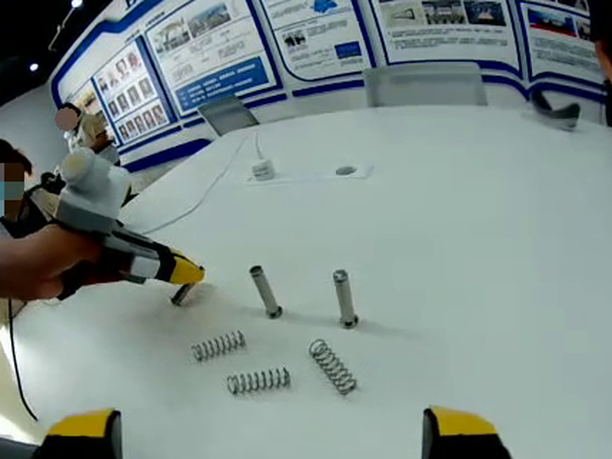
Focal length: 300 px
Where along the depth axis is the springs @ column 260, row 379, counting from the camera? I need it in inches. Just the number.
8.9
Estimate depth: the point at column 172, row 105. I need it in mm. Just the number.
2614
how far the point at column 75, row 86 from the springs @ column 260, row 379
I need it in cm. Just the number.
439.7
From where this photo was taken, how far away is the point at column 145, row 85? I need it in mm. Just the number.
2534
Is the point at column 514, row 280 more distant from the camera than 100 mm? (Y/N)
Y
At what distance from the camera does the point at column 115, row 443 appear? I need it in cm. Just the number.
6.4
